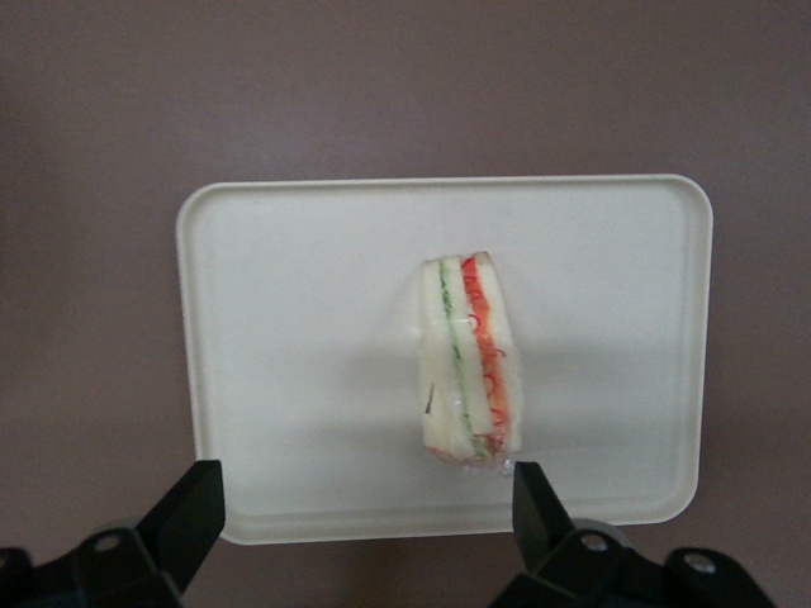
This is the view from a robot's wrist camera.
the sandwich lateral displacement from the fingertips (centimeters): right by 4.9
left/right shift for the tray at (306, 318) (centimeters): left by 6.1
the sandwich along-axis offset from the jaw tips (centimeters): 14.1
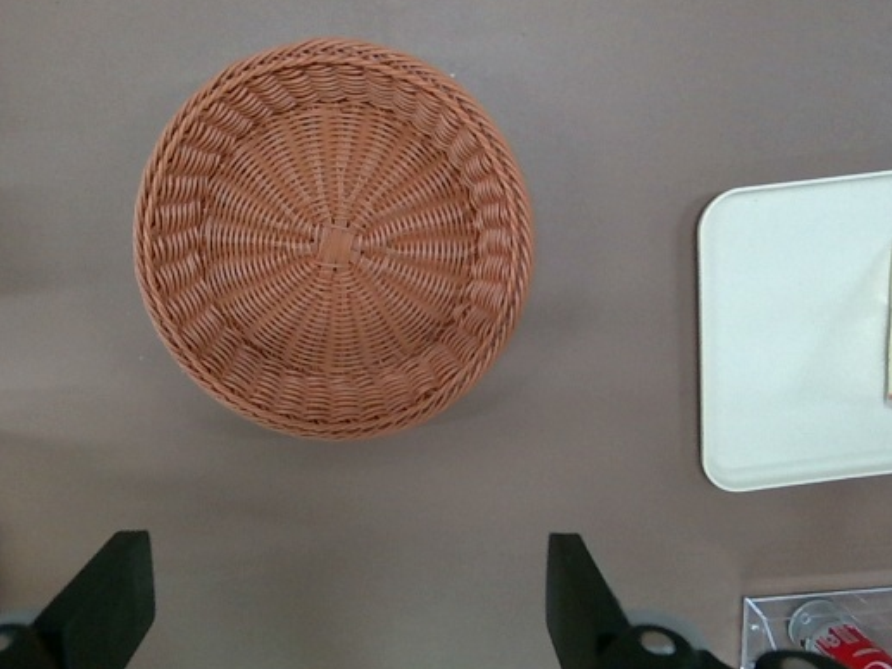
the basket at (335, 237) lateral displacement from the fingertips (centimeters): left by 4.1
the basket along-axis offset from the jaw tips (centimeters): 38.3
